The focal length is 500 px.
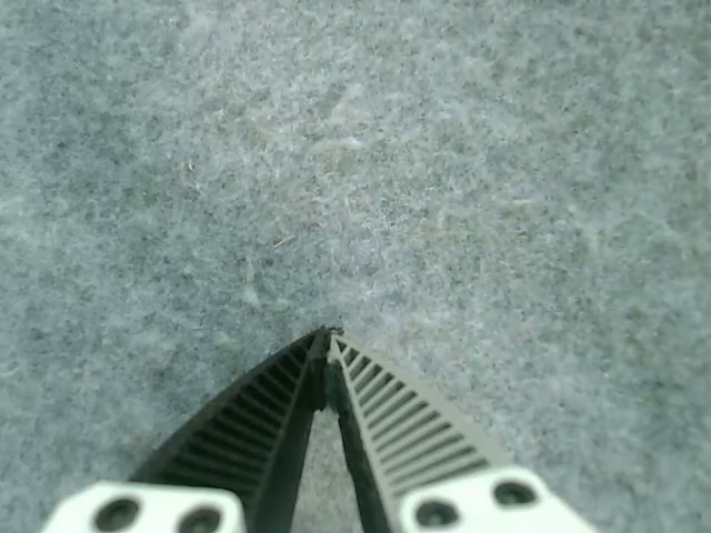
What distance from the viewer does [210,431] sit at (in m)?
0.088

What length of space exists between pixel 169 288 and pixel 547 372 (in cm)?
10.4

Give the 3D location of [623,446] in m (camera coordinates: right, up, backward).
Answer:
(0.070, -0.048, -0.131)

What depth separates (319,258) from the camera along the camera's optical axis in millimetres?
138

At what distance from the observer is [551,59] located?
0.471ft

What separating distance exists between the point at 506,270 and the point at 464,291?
0.042 ft

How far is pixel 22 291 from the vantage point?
5.42 inches

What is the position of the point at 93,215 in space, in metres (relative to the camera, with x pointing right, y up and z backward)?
(-0.073, 0.014, -0.140)

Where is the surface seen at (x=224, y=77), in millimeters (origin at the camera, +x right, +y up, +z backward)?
(-37, 54, -144)

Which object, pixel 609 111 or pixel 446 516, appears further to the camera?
pixel 609 111

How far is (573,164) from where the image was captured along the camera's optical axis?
14.0 cm

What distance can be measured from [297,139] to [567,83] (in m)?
0.078

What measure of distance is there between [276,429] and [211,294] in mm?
55

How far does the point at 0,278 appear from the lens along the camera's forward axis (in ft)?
0.453

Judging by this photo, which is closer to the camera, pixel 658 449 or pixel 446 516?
pixel 446 516

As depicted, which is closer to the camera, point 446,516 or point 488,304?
point 446,516

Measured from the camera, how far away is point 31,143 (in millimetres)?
143

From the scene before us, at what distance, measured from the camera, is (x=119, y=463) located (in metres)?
0.132

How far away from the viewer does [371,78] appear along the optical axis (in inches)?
5.64

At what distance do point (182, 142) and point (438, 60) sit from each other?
0.250 feet

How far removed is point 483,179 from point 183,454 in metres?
0.102
